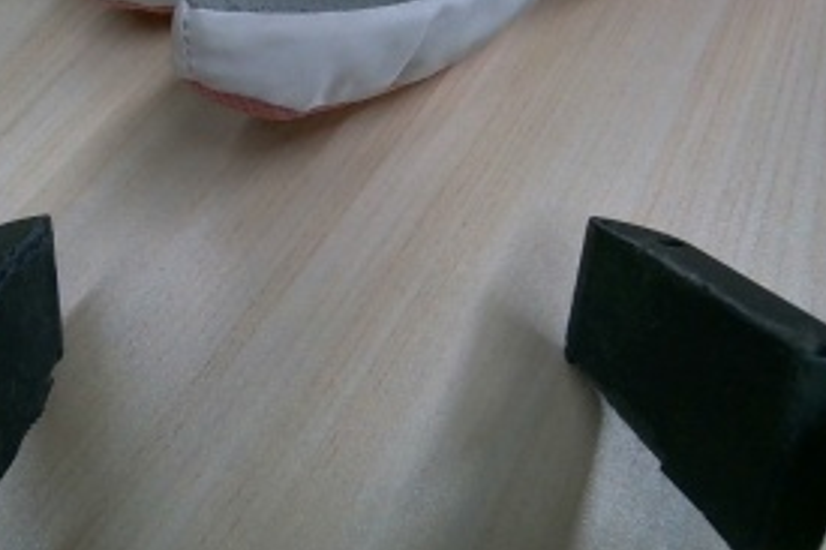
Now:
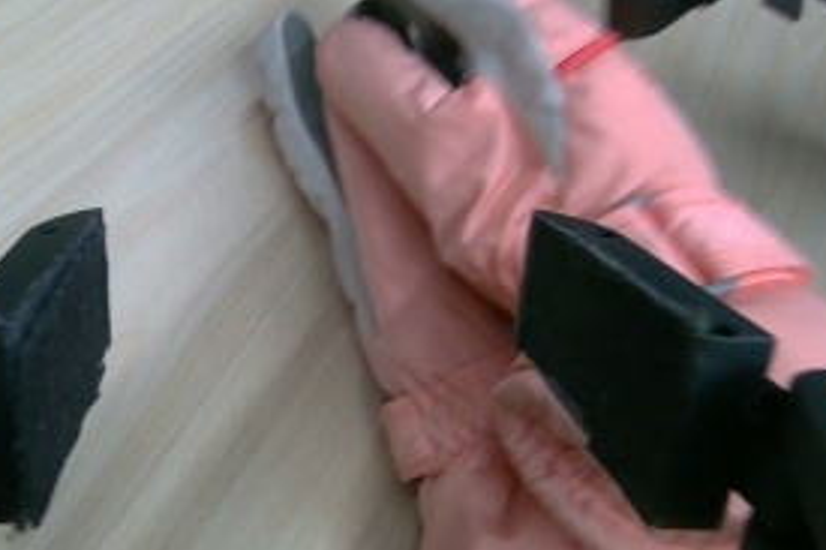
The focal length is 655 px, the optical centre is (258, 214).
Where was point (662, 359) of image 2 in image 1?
on the gripper
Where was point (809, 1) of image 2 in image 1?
out of view
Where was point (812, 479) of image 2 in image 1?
on the gripper
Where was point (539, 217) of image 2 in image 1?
on the gripper
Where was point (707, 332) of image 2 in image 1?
on the gripper
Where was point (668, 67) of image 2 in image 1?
out of view
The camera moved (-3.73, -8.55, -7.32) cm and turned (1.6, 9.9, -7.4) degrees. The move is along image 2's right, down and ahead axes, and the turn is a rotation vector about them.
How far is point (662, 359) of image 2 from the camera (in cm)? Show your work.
In image 1: it moves with the camera, so can't triangulate
Depth by eye ≈ 7.1 cm
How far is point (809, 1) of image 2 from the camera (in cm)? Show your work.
In image 1: out of view, so can't triangulate
Depth by eye ≈ 38.5 cm
